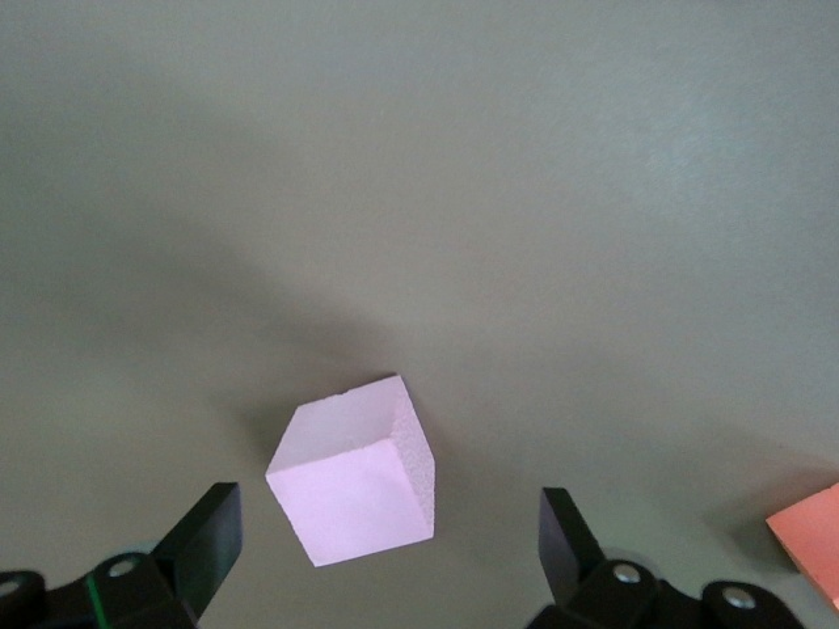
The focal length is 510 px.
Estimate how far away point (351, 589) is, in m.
0.337
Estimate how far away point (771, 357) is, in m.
0.281
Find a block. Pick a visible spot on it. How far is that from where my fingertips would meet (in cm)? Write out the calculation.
Where the fingertips would meet: at (391, 512), depth ≈ 16.4 cm
Block: at (350, 471), depth ≈ 22.5 cm
Forward = object depth - fingertip depth = 22.5 - 16.4 = 6.1 cm
Right of the fingertips ≈ -2.2 cm
Down from the fingertips ≈ 0.5 cm
Straight-line distance = √(forward² + right² + down²) = √(6.1² + (-2.2)² + 0.5²) = 6.5 cm
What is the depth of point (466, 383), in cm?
28.6
